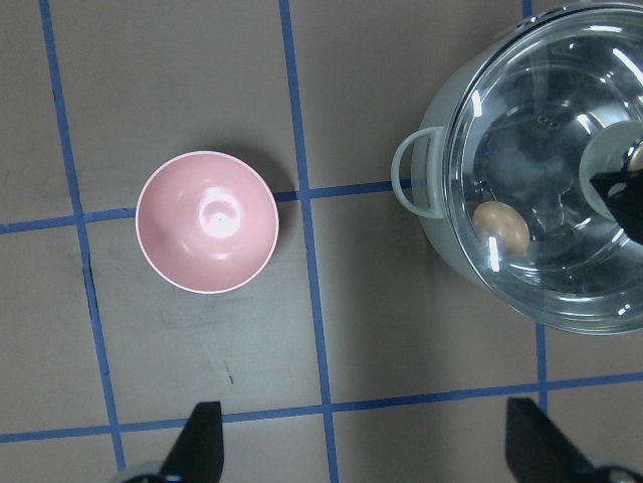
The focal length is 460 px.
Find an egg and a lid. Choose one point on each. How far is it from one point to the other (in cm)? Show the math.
Egg: at (496, 220), depth ~ 41.5 cm
Lid: at (529, 138), depth ~ 44.2 cm
Gap across the image ~ 9.0 cm
Depth gap = 44.2 - 41.5 = 2.7 cm
Straight-line distance = sqrt(gap across the image**2 + depth gap**2) = sqrt(9.0**2 + 2.7**2) = 9.4 cm
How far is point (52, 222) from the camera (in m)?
0.494
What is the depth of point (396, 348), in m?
0.510
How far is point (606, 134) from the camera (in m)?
0.319
